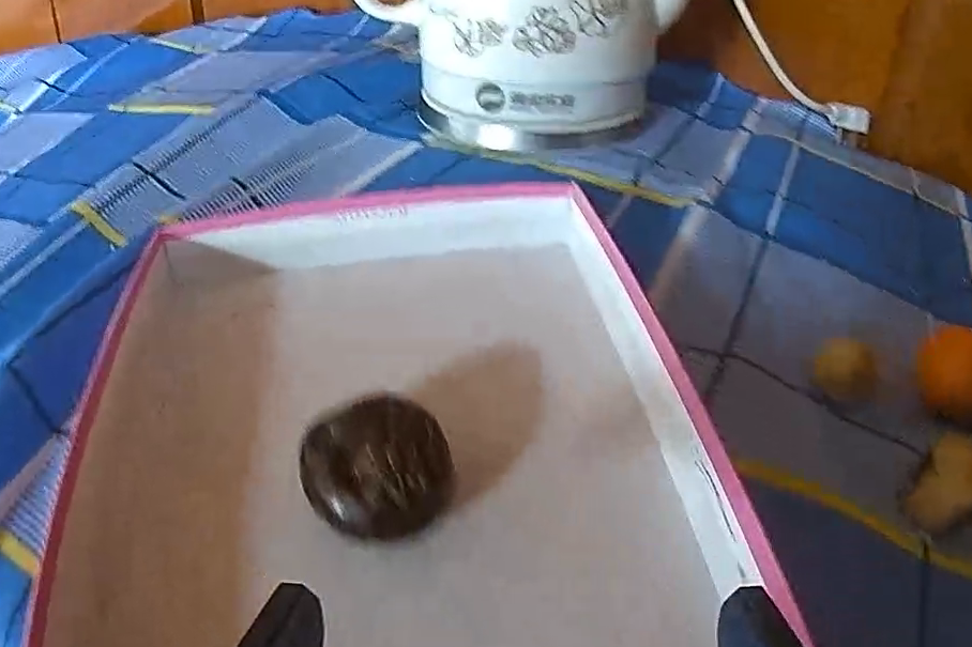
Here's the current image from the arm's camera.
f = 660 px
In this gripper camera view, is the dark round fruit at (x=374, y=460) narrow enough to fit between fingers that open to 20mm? nope
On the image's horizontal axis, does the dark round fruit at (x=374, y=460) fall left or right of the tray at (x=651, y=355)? left
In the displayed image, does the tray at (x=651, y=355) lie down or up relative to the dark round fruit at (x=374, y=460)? up
